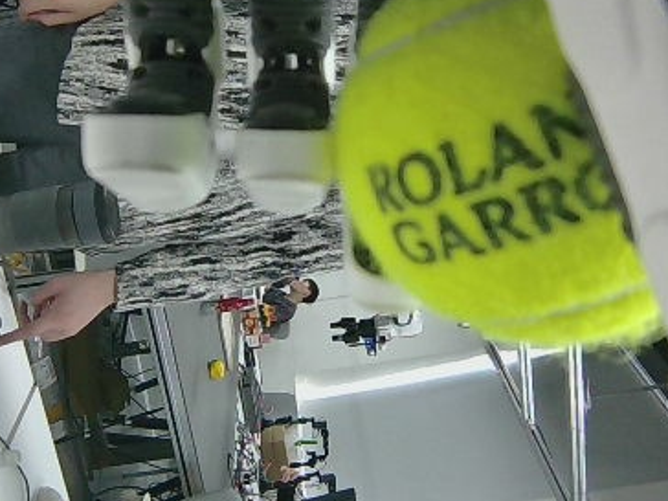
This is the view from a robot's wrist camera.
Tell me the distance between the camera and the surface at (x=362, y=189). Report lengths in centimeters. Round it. 11 centimeters
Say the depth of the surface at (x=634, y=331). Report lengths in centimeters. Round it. 11 centimeters
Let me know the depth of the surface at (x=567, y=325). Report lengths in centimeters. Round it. 11 centimeters
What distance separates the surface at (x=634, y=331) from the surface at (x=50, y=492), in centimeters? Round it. 134 centimeters
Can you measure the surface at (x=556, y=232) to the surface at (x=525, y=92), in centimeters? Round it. 2 centimeters
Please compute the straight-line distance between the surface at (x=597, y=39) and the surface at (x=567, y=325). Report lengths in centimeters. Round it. 5 centimeters
